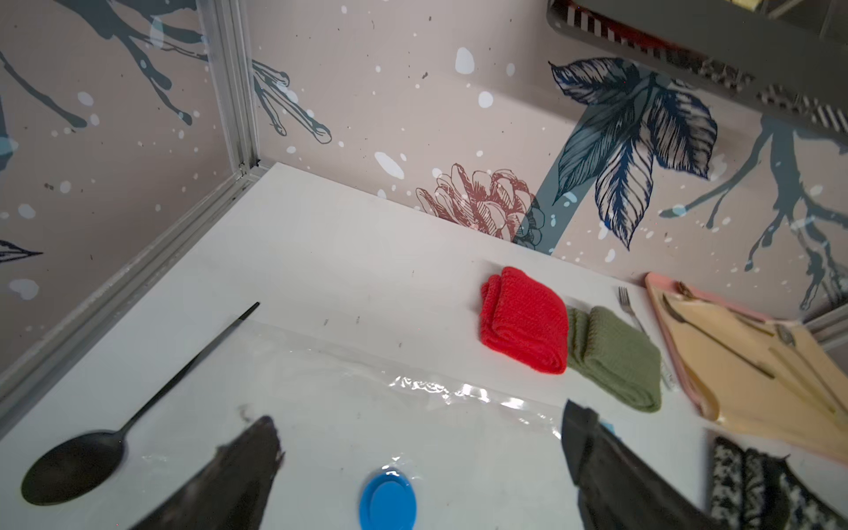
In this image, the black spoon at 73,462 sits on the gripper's left.
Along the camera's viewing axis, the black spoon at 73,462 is 23.6cm out.
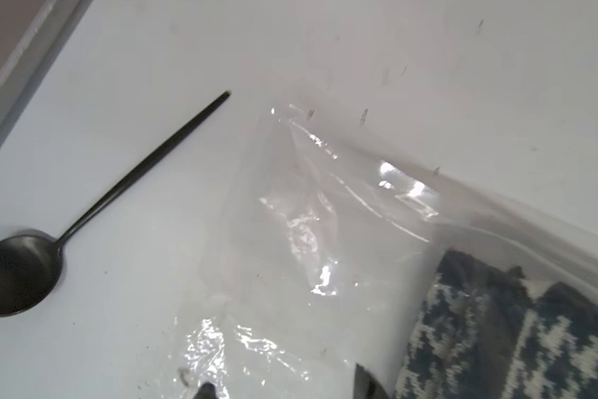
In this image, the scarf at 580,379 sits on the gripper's right.
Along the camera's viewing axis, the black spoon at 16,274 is 23.4cm out.
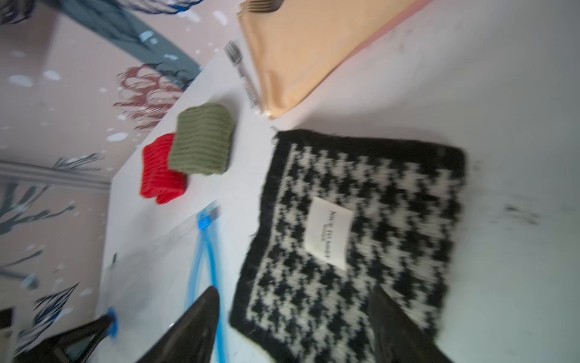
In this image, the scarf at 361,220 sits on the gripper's right.
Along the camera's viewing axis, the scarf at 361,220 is 15.9cm out.
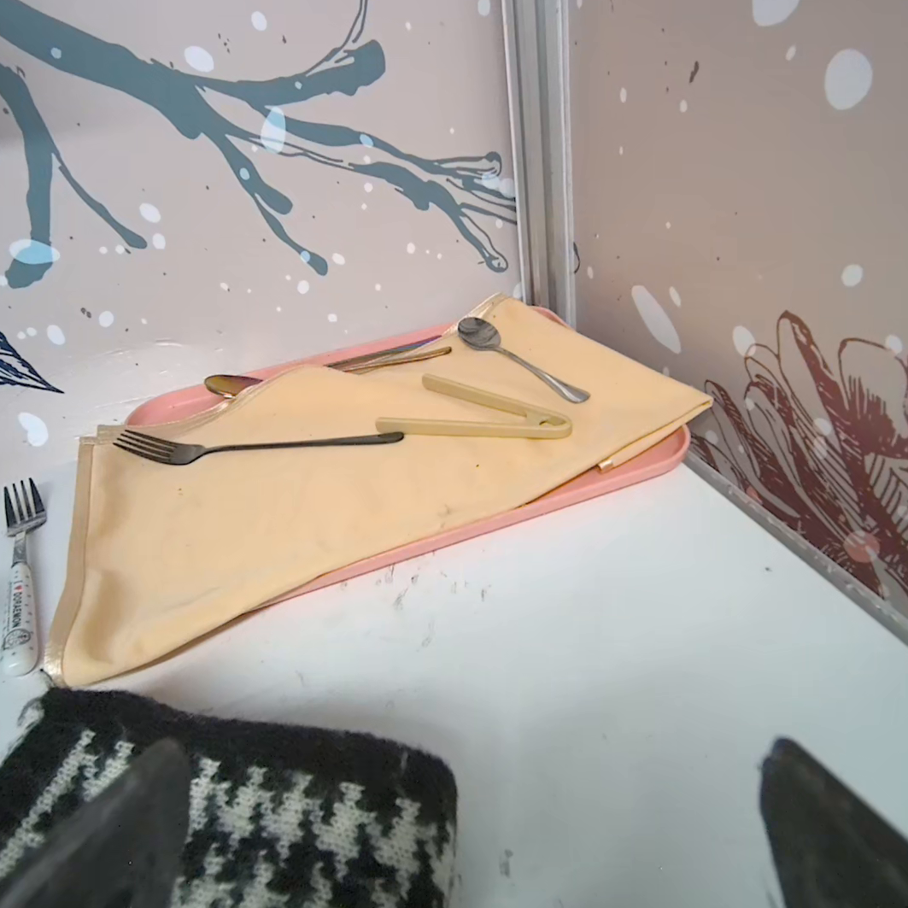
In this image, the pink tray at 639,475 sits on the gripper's right.
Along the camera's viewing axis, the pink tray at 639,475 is 35.8cm out.
